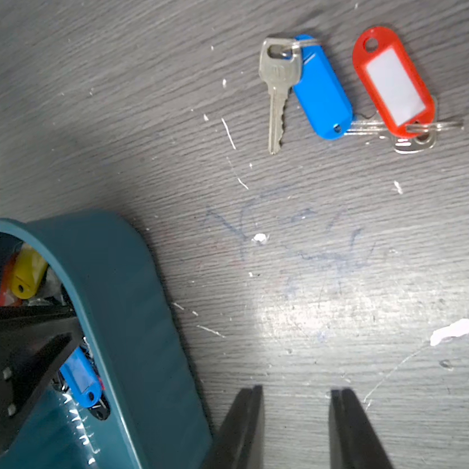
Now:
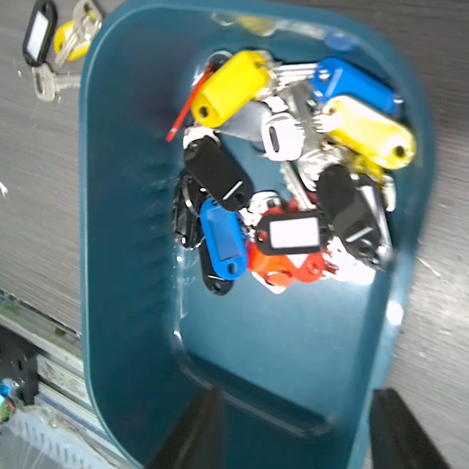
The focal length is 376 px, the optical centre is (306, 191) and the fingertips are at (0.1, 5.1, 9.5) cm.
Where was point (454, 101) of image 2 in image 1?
[160, 207]
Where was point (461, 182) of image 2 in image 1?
[193, 260]
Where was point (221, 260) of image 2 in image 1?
[81, 392]
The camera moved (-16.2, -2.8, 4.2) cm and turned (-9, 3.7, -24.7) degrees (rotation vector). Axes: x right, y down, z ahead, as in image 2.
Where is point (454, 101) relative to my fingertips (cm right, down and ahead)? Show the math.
Match in image 1: (160, 207)
Lens distortion: small
Corrected for the turn = (160, 207) rotated by (9, -3.7, 24.7) degrees = (149, 78)
Shift in x = 149 − 454 = -305 px
Pixels from centre = 149 − 306 = -157 px
Depth = (focal length × move right − pixels from centre × move ahead) ÷ shift = (376 × (-16.2) − (-157) × 4.2) ÷ (-305) = (-6091.2 − (-659.4)) ÷ (-305) = -5431.8 ÷ (-305) = 17.8 cm
Right of the camera ≈ 7.0 cm
Down from the camera ≈ -4.0 cm
From the fingertips = (right, down, depth) − fingertips = (7.0, -4.0, 17.8) − (0.1, 5.1, 9.5) = (6.9, -9.1, 8.3) cm
If I closed now, would that point be between the fingertips? no
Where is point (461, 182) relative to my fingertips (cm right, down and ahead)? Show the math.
Match in image 1: (193, 260)
Lens distortion: small
Corrected for the turn = (193, 260) rotated by (9, -3.7, 24.7) degrees = (161, 143)
Shift in x = 161 − 461 = -300 px
Pixels from centre = 161 − 306 = -145 px
Depth = (focal length × move right − pixels from centre × move ahead) ÷ shift = (376 × (-16.2) − (-145) × 4.2) ÷ (-300) = (-6091.2 − (-609)) ÷ (-300) = -5482.2 ÷ (-300) = 18.3 cm
Right of the camera = (x − centre x) × depth ÷ focal length = (461 − 306) × 18.3 ÷ 376 = 7.5 cm
Down from the camera = (y − centre y) × depth ÷ focal length = (182 − 191) × 18.3 ÷ 376 = -0.4 cm
From the fingertips = (right, down, depth) − fingertips = (7.5, -0.4, 18.3) − (0.1, 5.1, 9.5) = (7.4, -5.5, 8.8) cm
If I closed now, would that point be between the fingertips? no
